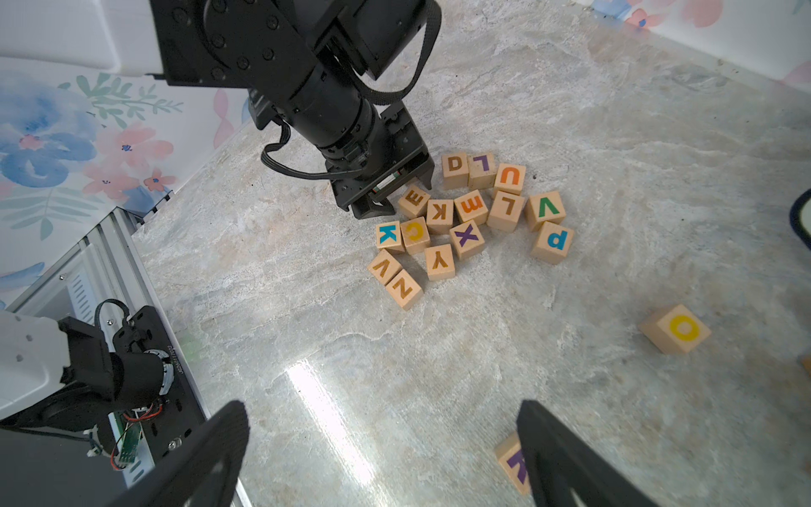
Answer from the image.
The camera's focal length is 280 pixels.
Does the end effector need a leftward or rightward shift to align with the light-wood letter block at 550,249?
Right
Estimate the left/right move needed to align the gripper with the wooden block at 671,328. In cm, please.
Right by 25 cm
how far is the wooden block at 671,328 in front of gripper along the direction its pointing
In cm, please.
14 cm
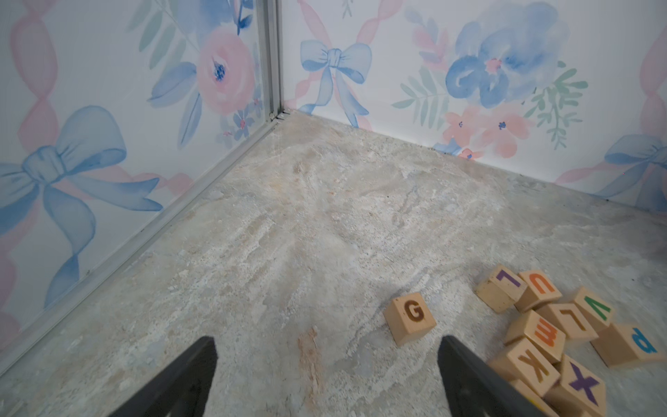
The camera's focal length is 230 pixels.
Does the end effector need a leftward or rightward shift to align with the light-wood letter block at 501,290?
Right
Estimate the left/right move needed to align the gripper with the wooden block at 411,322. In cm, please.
Right by 7 cm
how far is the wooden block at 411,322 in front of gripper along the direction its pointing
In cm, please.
8 cm
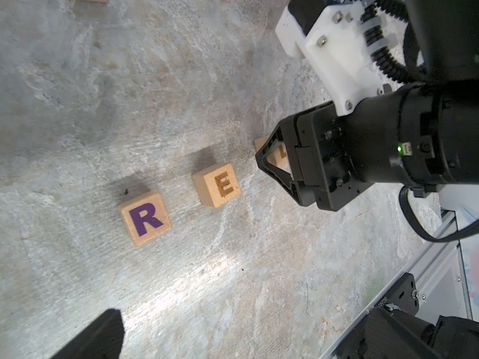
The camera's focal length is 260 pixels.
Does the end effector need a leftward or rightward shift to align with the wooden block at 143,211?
Left
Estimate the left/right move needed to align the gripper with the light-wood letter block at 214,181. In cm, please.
Left by 3 cm
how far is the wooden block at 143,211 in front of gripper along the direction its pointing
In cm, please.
10 cm
